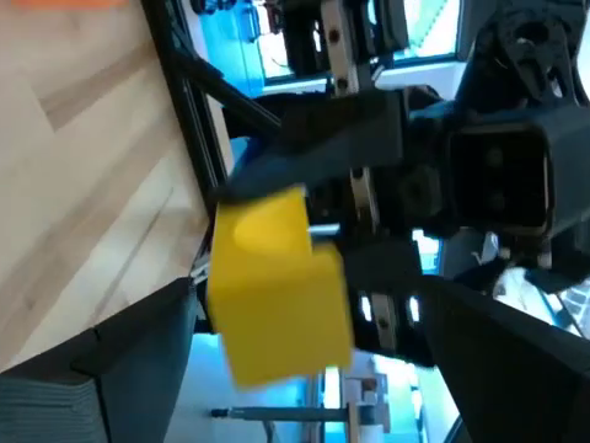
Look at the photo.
I want to know how far the spot at (x=65, y=346) is from the camera. Answer in a sentence. Answer: That's 7cm.
Where along the depth axis is the spot at (x=537, y=155), counting from the camera? Answer in a sentence. Answer: The camera is 15cm from the spot at (x=537, y=155).
how far is it the spot at (x=65, y=346) to the spot at (x=545, y=331)
Tell me briefly. Answer: Looks like 8cm.
